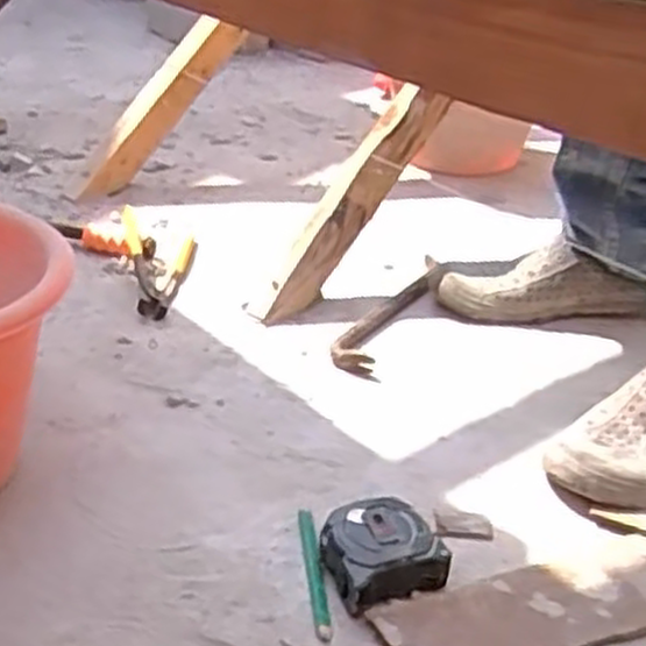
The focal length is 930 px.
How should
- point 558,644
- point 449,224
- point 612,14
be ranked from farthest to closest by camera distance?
1. point 449,224
2. point 558,644
3. point 612,14

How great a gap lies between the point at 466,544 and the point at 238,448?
22.1 cm

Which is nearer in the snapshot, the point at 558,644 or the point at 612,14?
the point at 612,14

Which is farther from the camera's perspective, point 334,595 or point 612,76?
point 334,595

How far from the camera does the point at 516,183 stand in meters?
1.395

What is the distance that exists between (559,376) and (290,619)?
43.8cm

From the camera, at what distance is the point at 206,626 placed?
0.653 meters

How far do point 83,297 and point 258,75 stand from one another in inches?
37.41

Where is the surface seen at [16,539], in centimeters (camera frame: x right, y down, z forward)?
(-24.3, 17.2, 71.4)

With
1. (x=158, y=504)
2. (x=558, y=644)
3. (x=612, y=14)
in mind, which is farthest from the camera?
(x=158, y=504)

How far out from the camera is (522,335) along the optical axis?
1.044 metres

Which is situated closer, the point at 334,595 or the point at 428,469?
the point at 334,595

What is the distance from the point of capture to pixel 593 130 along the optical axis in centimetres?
39.6

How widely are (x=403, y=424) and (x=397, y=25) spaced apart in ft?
1.615

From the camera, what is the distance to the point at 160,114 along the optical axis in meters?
1.310

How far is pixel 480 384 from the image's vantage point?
3.130ft

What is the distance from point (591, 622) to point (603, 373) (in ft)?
1.153

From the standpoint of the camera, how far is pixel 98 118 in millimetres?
1639

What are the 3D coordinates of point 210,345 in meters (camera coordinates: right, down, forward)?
(-0.122, 0.024, 0.990)

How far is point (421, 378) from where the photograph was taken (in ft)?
3.138

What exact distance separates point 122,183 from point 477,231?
500 mm

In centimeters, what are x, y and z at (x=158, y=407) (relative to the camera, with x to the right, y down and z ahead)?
(-15.8, 8.2, 87.7)

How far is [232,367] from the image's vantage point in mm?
957
